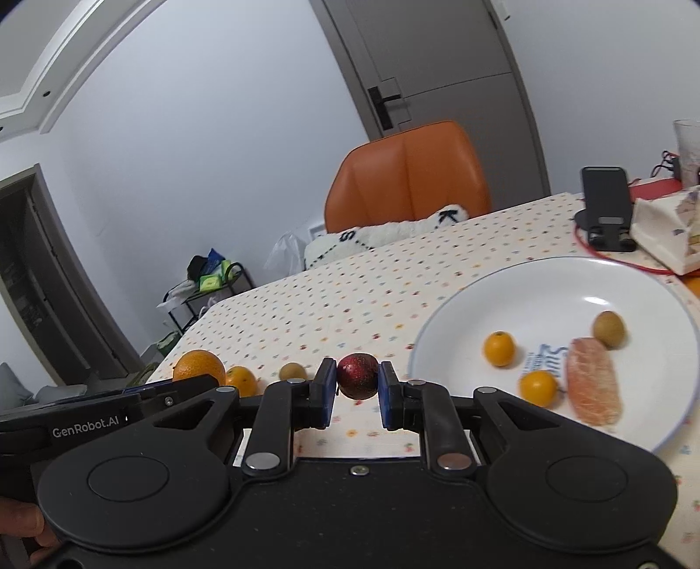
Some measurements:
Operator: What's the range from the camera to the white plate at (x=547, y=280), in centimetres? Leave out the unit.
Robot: 24.7
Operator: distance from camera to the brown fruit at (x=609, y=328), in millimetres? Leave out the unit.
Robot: 177
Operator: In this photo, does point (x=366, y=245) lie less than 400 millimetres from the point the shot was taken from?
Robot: No.
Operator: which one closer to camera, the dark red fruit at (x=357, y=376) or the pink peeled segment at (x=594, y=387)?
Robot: dark red fruit
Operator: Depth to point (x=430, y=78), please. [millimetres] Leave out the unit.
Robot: 1360
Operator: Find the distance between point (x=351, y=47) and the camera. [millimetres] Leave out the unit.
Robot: 1315
